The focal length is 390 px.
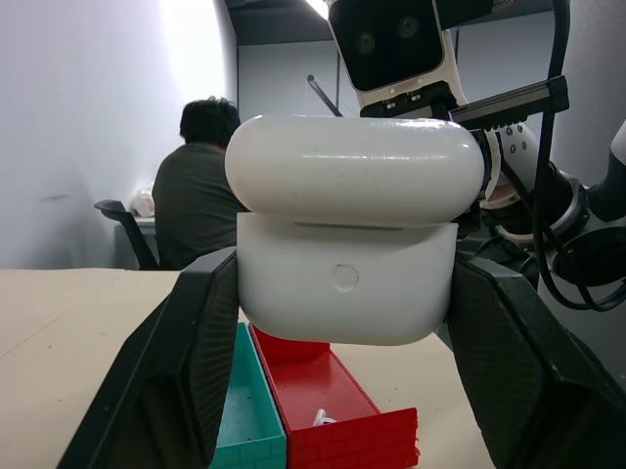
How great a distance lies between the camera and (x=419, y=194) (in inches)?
2.96

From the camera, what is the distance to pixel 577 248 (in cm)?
27.5

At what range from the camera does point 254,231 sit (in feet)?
0.29

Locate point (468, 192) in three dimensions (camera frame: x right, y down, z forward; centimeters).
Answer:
(3.2, -0.9, 7.7)

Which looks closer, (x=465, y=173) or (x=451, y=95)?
(x=465, y=173)

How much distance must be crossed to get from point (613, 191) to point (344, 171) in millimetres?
279

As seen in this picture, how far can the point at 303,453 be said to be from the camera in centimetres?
20.0

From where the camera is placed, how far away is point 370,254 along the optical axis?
0.281ft

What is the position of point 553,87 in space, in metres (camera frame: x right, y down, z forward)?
(0.081, -0.050, 0.125)

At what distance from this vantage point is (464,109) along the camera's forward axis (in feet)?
0.50

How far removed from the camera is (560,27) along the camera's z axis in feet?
0.45

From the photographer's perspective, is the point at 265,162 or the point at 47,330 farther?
the point at 47,330

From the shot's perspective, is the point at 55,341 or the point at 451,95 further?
the point at 55,341

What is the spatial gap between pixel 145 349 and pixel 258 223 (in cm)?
3.7

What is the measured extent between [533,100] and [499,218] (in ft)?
0.57

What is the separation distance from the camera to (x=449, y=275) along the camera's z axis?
0.293 feet

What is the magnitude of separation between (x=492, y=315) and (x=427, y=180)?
0.094 ft
